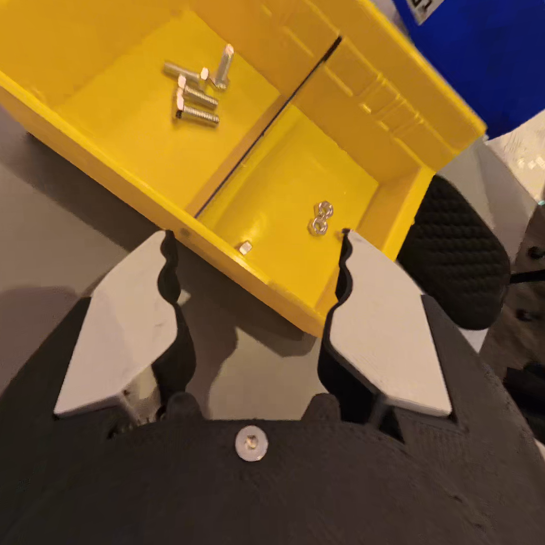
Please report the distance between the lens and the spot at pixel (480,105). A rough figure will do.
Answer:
25 cm
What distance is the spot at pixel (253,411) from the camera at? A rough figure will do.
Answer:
23 cm
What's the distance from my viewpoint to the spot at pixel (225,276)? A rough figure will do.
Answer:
23 cm
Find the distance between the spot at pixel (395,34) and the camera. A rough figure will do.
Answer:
19 cm
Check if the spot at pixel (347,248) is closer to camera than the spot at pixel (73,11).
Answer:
yes
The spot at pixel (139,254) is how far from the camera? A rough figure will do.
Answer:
10 cm
